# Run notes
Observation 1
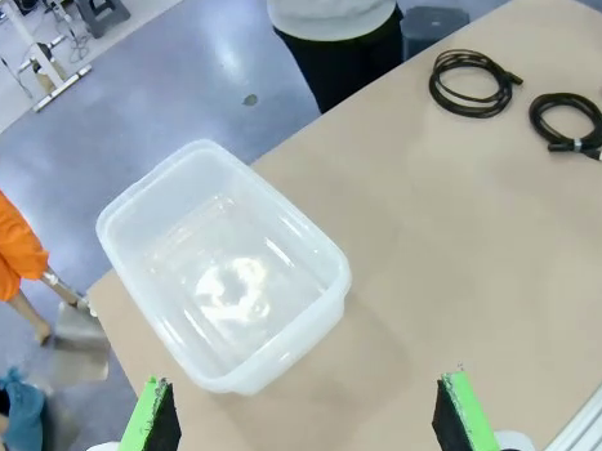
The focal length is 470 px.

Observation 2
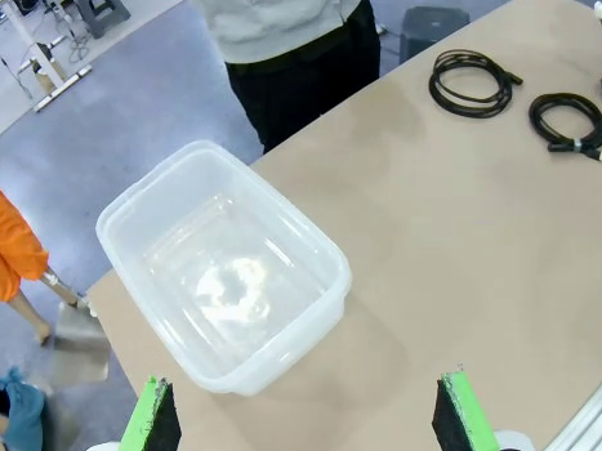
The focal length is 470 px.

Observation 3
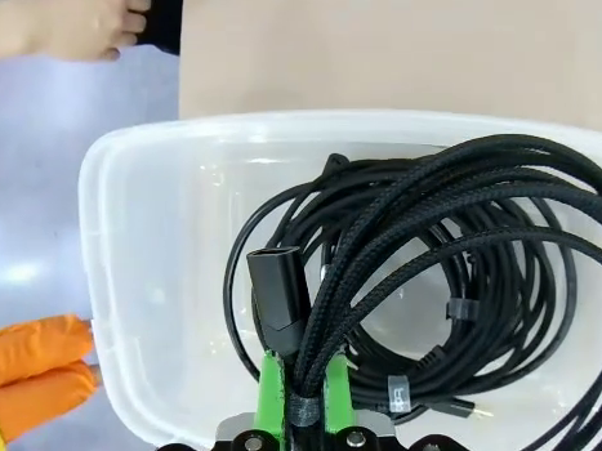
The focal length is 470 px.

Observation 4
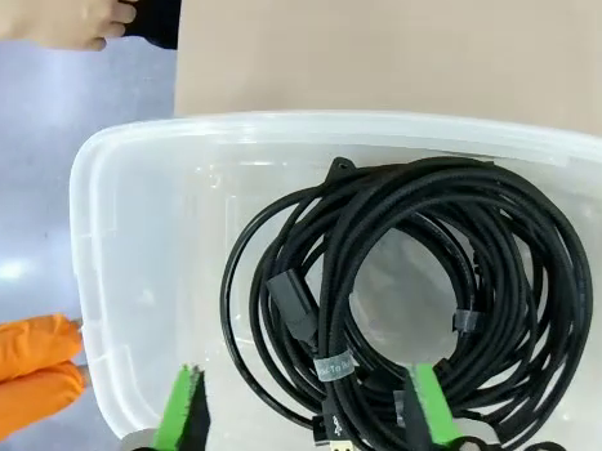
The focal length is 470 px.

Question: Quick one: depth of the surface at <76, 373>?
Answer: around 128.4 cm

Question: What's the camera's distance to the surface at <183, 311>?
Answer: around 34.4 cm

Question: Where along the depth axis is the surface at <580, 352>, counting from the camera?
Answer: around 21.1 cm

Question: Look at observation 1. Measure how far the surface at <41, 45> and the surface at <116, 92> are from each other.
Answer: around 79.4 cm

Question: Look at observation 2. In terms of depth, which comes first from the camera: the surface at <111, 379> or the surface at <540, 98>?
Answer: the surface at <540, 98>

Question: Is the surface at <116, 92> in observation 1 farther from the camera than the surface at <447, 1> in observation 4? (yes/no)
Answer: yes

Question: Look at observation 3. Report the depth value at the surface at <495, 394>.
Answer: around 29.3 cm

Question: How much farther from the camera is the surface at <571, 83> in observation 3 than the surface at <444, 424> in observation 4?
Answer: 14.6 cm

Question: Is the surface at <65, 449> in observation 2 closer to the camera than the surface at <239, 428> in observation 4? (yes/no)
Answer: no

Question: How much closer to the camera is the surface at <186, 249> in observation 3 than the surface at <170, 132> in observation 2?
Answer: 200.5 cm

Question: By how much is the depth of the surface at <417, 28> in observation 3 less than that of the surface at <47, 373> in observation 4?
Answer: 91.4 cm

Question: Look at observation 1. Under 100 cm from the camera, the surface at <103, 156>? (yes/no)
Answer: no

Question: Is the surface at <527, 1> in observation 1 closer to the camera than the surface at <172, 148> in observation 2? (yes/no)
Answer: yes

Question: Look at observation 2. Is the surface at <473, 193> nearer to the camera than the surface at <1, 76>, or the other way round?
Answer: the surface at <473, 193>

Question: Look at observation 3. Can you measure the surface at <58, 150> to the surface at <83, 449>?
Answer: around 150.9 cm

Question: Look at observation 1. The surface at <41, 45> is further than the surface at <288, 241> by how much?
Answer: around 218.5 cm

